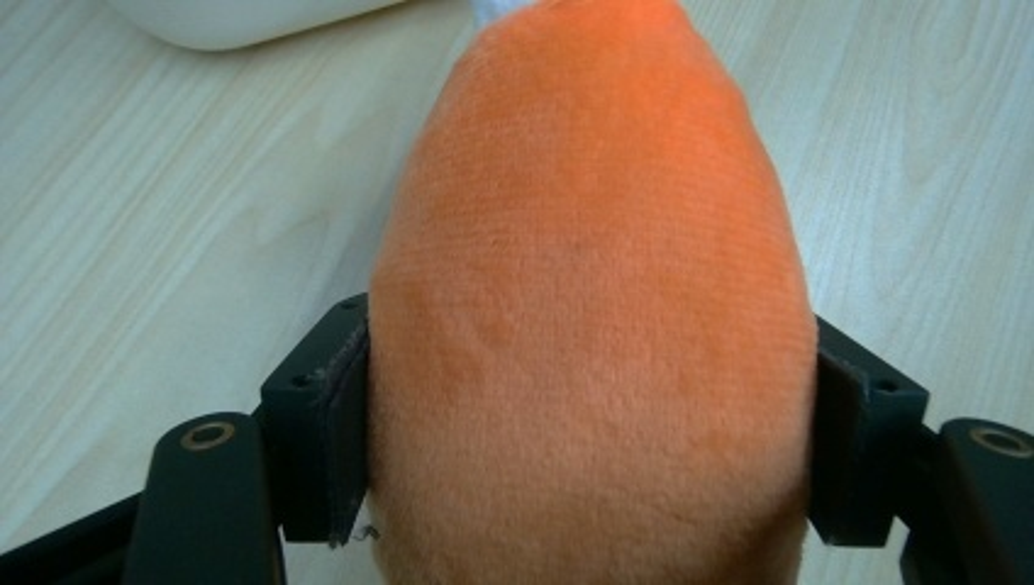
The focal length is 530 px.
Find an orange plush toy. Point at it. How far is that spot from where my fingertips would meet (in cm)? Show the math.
Where the fingertips would meet: pixel (562, 328), depth ~ 11.4 cm
Orange plush toy: pixel (593, 322), depth ~ 6.8 cm
Ahead = object depth - fingertip depth = 6.8 - 11.4 = -4.6 cm
Right of the fingertips ~ 0.0 cm
Down from the fingertips ~ -0.4 cm
Straight-line distance = sqrt(ahead**2 + right**2 + down**2) = sqrt((-4.6)**2 + 0.0**2 + (-0.4)**2) = 4.6 cm
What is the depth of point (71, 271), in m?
0.161
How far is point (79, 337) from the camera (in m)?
0.156
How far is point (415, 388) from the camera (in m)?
0.073
